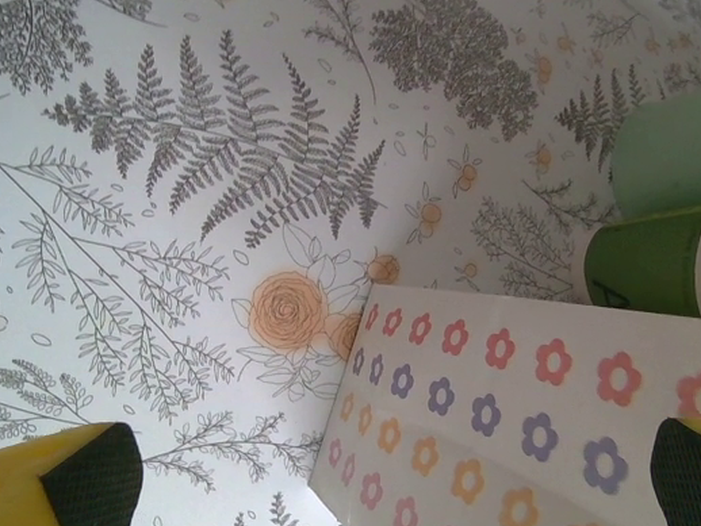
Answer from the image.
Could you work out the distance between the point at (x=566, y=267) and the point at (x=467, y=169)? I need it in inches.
3.9 inches
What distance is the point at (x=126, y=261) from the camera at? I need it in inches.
9.5 inches
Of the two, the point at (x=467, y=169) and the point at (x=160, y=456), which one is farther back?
The point at (x=467, y=169)
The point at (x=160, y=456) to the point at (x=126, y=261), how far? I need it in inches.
3.6 inches
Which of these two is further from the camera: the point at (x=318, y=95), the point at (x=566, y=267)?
The point at (x=566, y=267)
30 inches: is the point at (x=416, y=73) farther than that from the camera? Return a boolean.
False
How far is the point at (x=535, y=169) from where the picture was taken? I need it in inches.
13.1 inches
